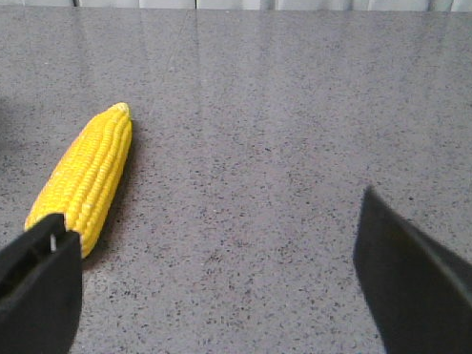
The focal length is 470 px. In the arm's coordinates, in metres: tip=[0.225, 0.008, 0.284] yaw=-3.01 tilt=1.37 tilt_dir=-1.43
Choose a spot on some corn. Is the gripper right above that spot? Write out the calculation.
Corn: at (80, 187)
Where the gripper would land: below the picture
Gap right in the picture ≈ -0.101 m
Gap up in the picture ≈ 0.173 m
Picture right, in the arm's axes = (cos(yaw), sin(yaw)) = (cos(-3.01), sin(-3.01)) = (-0.991, -0.131)
Picture up, in the arm's axes = (-sin(yaw), cos(yaw)) = (0.131, -0.991)
Move = gap right × picture right + gap up × picture up = -0.101 × (-0.991, -0.131) + 0.173 × (0.131, -0.991) = (0.123, -0.158) m
Goal = tip + move = (0.225, 0.008) + (0.123, -0.158) = (0.348, -0.150) m
Distance to move = √(0.123² + (-0.158)²) = 0.200 m
Lined up (within 0.02 m)? 0.200 ≥ 0.02, so no
